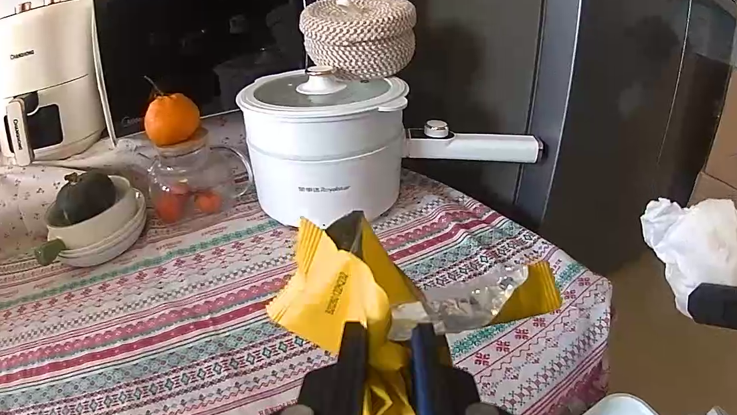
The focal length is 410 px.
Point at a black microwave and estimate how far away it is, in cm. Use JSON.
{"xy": [198, 33], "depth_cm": 52.6}
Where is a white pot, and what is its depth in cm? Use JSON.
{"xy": [325, 154], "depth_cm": 47.9}
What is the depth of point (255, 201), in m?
0.623
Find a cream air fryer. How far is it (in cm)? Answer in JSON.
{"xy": [46, 100], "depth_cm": 49.5}
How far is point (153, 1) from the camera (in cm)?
46.1
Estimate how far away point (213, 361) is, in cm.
37.0
